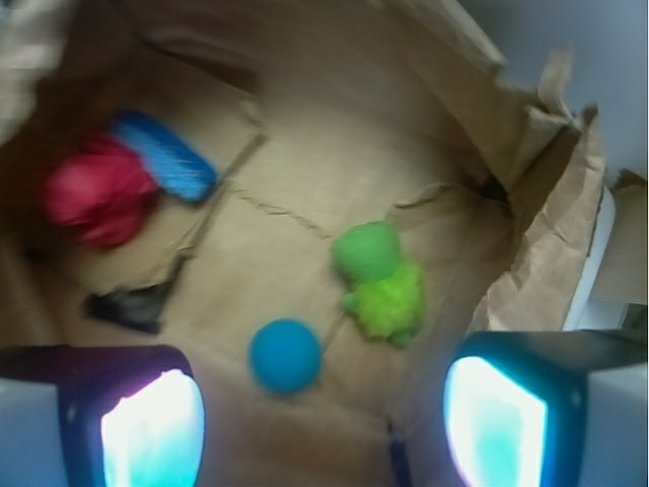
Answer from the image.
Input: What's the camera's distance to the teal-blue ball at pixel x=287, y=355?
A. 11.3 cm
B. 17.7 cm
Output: B. 17.7 cm
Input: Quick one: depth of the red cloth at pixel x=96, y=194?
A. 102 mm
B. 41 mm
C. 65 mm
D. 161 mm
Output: D. 161 mm
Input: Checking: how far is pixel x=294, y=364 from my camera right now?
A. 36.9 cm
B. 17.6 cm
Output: B. 17.6 cm
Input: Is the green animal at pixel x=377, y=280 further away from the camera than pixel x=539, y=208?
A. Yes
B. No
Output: A. Yes
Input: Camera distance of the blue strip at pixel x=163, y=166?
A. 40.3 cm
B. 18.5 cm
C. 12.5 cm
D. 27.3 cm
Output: B. 18.5 cm
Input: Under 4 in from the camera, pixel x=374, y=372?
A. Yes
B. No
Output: B. No
